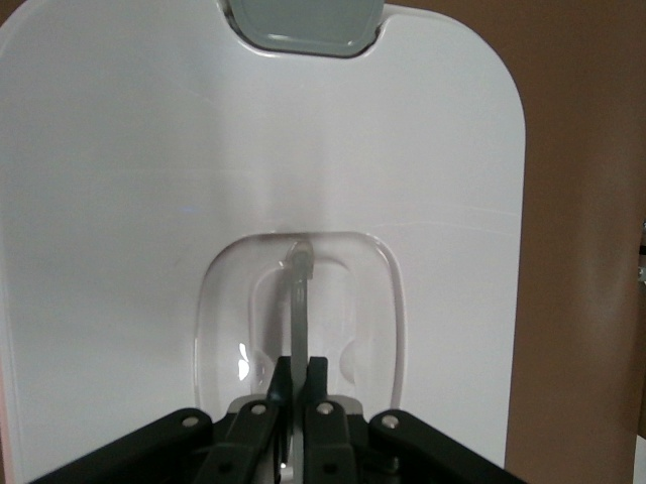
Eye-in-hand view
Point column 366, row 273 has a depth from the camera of 184 millimeters.
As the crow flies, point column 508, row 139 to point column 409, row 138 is 57 millimeters.
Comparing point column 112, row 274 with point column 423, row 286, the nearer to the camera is point column 112, row 274.
